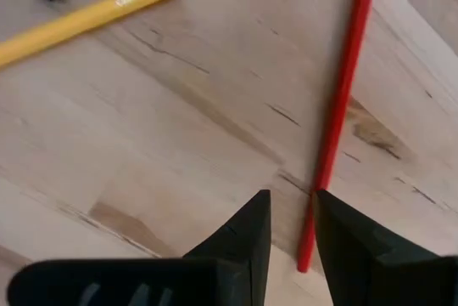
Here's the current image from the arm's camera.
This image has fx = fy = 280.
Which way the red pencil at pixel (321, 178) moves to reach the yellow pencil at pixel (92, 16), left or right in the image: left.
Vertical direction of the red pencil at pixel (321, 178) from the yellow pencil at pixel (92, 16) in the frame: down
